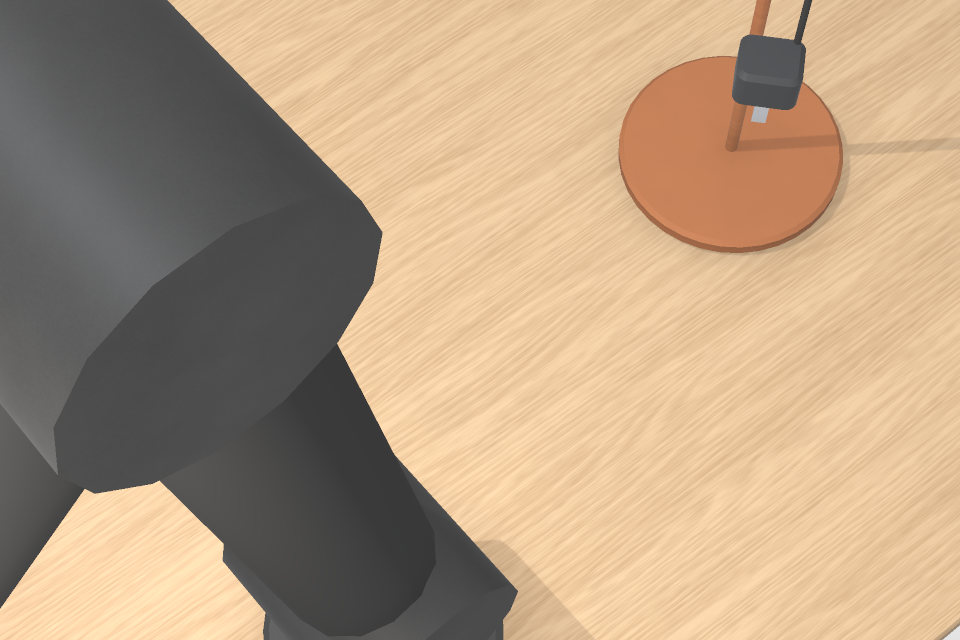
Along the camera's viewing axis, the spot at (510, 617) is 100.5 cm out.
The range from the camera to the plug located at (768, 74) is 70.9 cm.
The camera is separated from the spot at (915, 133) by 114.6 cm.
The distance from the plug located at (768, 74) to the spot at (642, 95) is 44.0 cm.
